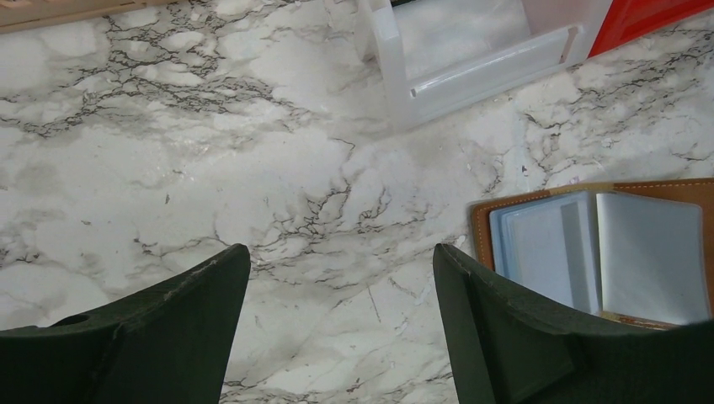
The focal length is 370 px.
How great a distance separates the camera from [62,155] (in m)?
0.230

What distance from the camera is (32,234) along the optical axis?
23.7cm

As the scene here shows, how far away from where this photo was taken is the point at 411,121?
21.1 centimetres

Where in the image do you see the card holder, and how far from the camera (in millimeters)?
[588, 252], 254 millimeters

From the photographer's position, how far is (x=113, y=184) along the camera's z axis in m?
0.235

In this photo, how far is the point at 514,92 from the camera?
0.241 metres

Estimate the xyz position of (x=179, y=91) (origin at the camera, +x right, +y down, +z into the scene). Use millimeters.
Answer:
(-114, -72, 228)

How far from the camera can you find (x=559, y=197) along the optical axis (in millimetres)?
250

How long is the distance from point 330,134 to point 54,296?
21.8 centimetres

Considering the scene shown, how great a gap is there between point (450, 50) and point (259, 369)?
25.6cm

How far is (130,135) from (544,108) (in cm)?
27.2

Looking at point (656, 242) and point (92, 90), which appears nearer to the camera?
point (92, 90)

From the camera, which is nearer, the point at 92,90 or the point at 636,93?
the point at 92,90

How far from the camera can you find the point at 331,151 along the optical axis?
0.240 metres

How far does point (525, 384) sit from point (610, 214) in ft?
0.752

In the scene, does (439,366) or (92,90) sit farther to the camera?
(439,366)

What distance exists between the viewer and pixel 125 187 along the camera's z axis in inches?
9.27

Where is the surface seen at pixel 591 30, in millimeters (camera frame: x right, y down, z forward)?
(122, -93, 190)
